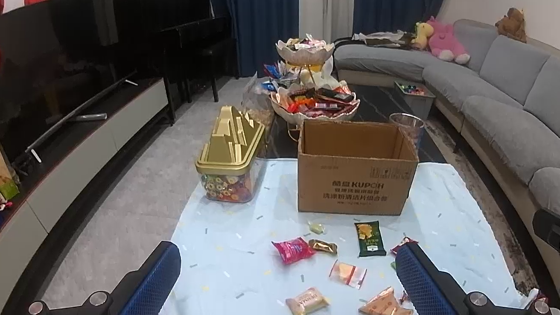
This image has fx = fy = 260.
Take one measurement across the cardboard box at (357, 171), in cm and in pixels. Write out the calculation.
True size ≈ 20.5 cm
Edge pixels: (356, 214), (359, 122)
Size in the image = sqrt((359 - 356)^2 + (214 - 122)^2) = 92 px
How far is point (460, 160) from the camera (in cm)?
138.7
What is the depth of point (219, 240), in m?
0.497
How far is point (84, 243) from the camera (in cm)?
93.1
